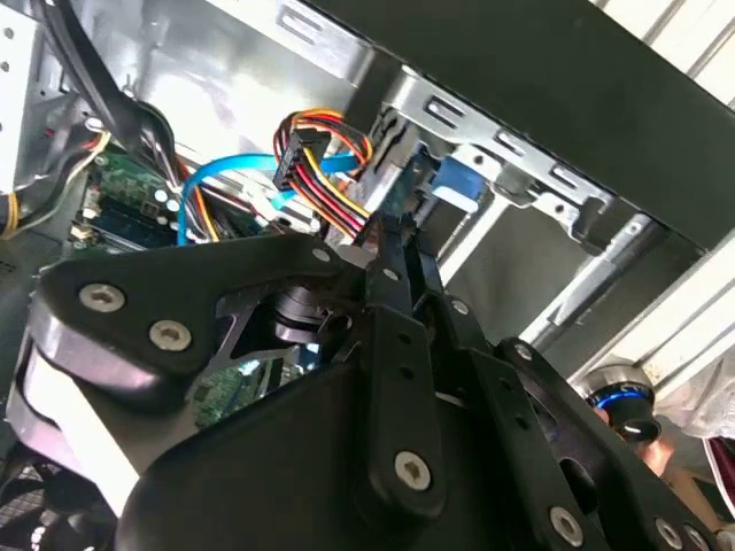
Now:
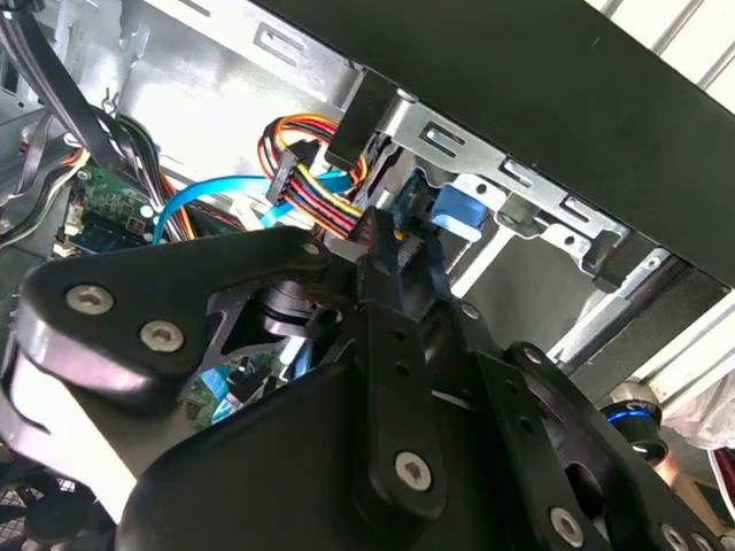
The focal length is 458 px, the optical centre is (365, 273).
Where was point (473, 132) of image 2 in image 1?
[471, 105]
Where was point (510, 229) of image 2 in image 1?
[505, 198]
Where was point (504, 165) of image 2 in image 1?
[499, 136]
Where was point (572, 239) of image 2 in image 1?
[562, 207]
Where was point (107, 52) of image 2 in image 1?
[128, 41]
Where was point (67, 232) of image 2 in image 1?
[85, 215]
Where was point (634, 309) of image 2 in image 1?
[619, 271]
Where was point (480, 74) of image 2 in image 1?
[477, 51]
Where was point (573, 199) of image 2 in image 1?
[562, 167]
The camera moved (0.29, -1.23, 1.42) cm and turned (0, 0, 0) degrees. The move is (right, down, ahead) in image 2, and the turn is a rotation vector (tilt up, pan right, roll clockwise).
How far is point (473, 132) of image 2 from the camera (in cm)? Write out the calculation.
Match in image 1: (471, 105)
Lens distortion: small
Without the rotation = (471, 105) rotated by (0, 0, 0) degrees = (471, 105)
Shift in y = 105 - 132 = -27 px
Pixels from centre = 105 - 273 = -168 px
Depth = (focal length * move down - pixels from centre * move ahead) / shift = (458 * (-1.23) - (-168) * 1.42) / (-27) = (-563.34 - (-238.56)) / (-27) = -324.78 / (-27) = 12.0 cm
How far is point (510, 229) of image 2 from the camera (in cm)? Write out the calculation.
Match in image 1: (505, 198)
Lens distortion: small
Without the rotation = (505, 198) rotated by (0, 0, 0) degrees = (505, 198)
Shift in y = 198 - 229 = -31 px
Pixels from centre = 198 - 273 = -75 px
Depth = (focal length * move down - pixels from centre * move ahead) / shift = (458 * (-1.23) - (-75) * 1.42) / (-31) = (-563.34 - (-106.5)) / (-31) = -456.84 / (-31) = 14.7 cm
